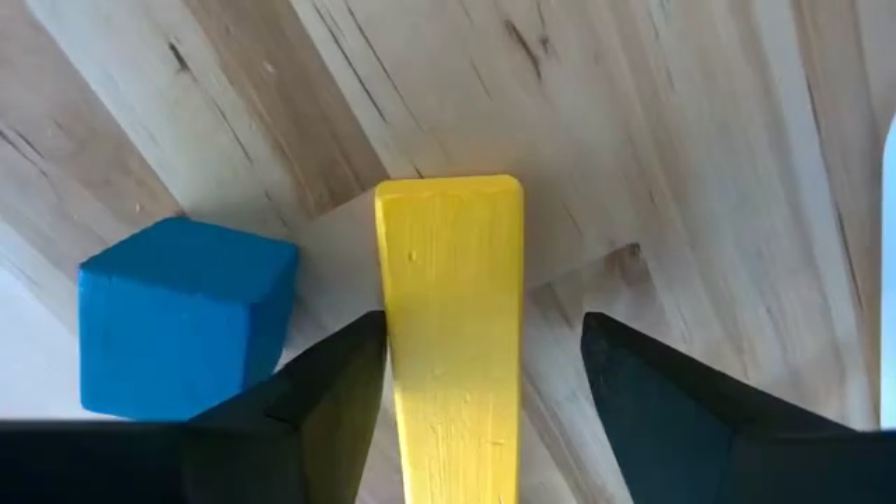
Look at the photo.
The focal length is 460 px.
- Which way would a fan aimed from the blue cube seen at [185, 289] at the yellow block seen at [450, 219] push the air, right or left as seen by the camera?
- right
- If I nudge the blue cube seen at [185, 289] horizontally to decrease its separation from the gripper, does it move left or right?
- right
